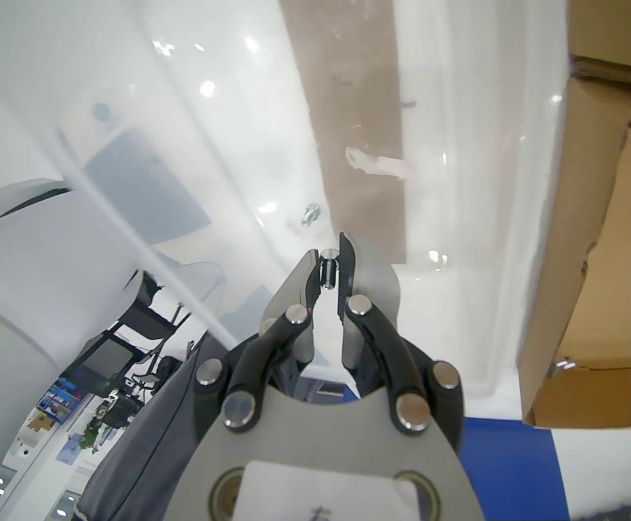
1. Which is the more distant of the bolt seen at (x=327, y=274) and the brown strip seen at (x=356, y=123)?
The brown strip.
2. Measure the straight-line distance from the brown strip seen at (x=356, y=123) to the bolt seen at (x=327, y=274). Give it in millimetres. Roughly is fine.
99 millimetres.
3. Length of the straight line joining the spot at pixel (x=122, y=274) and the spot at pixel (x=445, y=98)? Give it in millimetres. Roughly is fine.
471 millimetres.
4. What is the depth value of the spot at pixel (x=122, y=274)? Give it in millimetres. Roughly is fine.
345 millimetres.
